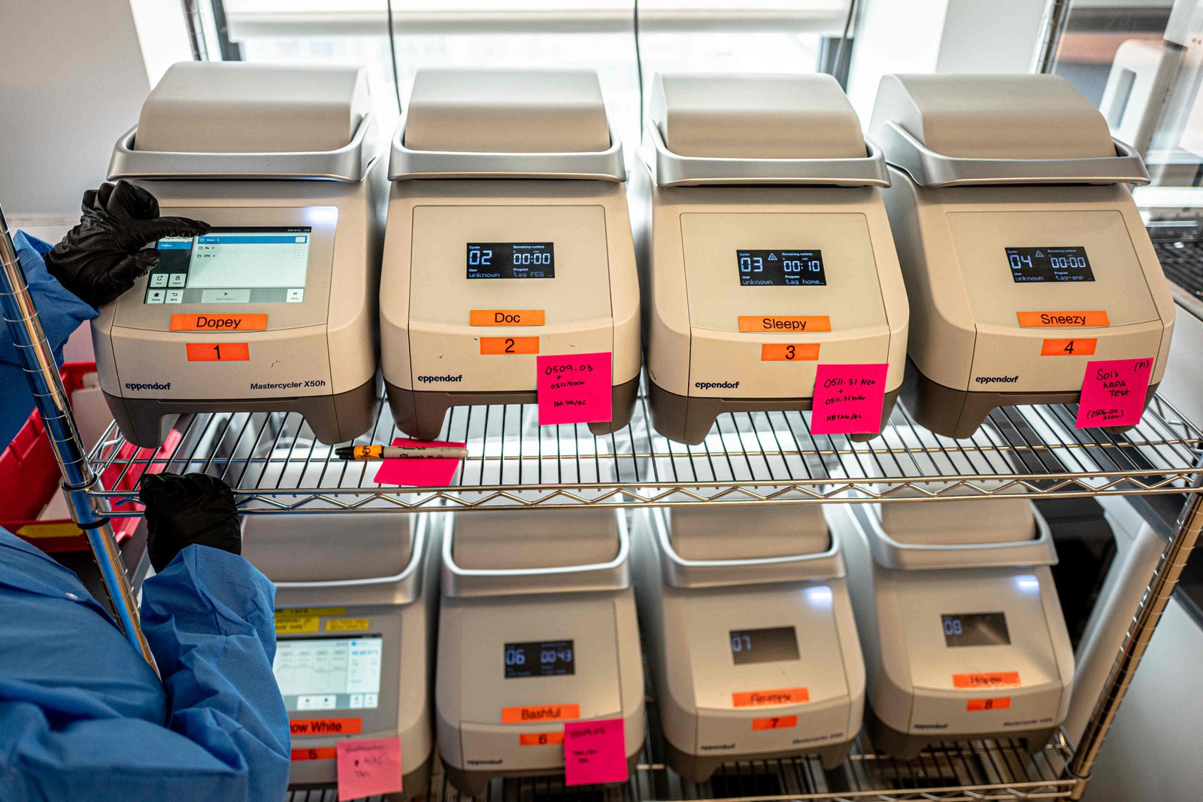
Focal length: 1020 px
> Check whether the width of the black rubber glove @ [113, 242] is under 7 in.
Yep.
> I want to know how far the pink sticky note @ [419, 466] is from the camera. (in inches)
40.9
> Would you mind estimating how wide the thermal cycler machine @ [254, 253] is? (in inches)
11.1
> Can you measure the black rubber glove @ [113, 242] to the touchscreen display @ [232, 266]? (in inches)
4.2
